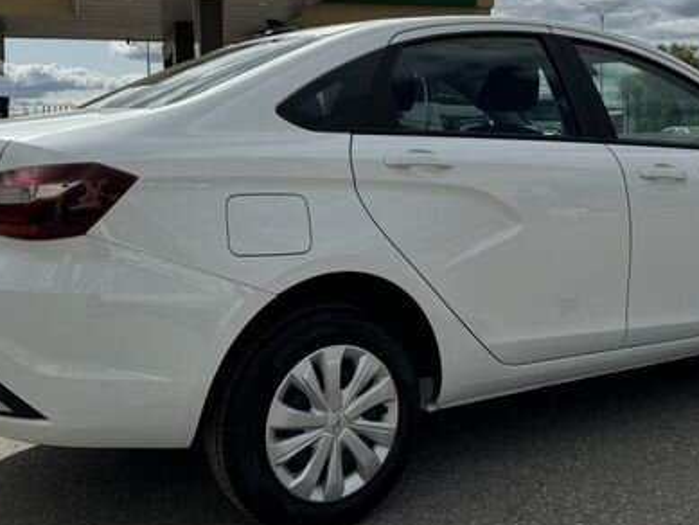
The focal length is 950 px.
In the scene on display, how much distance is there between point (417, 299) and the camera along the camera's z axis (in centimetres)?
316

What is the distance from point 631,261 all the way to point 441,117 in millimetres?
973

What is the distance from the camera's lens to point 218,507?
3.38 metres

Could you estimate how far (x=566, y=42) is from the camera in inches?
149

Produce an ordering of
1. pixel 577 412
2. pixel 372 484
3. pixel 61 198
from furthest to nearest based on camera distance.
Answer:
pixel 577 412
pixel 372 484
pixel 61 198

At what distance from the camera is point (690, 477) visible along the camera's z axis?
11.4ft

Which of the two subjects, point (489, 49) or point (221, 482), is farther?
point (489, 49)

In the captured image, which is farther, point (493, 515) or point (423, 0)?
point (423, 0)

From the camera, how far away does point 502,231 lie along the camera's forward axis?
333cm

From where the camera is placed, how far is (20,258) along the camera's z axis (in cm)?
274

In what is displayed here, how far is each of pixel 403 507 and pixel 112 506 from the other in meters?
1.01

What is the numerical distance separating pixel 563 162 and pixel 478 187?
43cm

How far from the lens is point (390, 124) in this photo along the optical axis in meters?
3.21

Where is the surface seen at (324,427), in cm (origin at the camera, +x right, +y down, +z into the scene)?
(-8, 51, 304)

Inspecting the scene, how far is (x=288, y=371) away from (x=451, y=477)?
93cm

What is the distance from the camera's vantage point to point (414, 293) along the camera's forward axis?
3.15 metres

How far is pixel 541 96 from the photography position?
12.0 feet

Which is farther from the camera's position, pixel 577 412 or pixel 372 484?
pixel 577 412

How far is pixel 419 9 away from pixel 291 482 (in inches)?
1032

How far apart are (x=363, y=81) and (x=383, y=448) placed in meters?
1.22

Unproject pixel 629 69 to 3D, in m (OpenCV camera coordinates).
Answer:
(1.19, -0.82, 3.95)

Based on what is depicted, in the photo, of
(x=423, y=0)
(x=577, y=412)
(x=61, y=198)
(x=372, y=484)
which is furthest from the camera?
(x=423, y=0)

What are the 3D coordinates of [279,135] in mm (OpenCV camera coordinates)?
(-219, -398, 2972)
